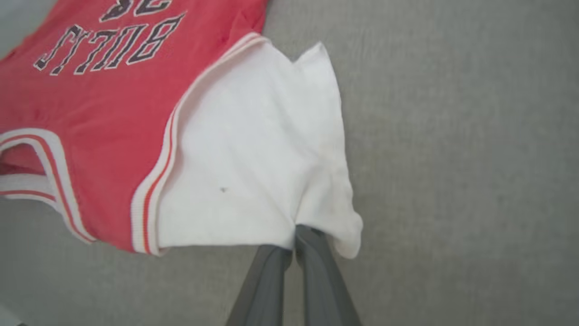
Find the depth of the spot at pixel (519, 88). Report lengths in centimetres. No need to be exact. It's 15 cm away.
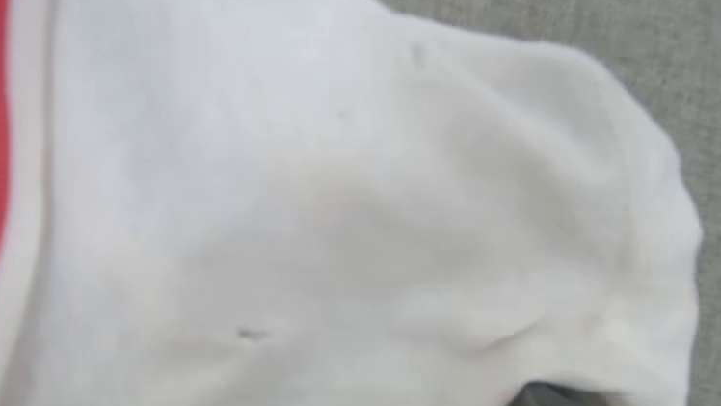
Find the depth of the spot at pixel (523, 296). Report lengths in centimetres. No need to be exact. It's 9 cm away.
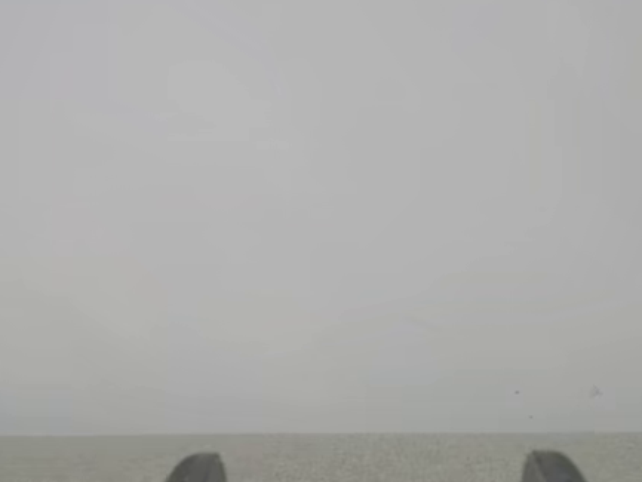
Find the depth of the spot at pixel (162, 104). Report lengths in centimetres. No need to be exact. It's 55 cm away.
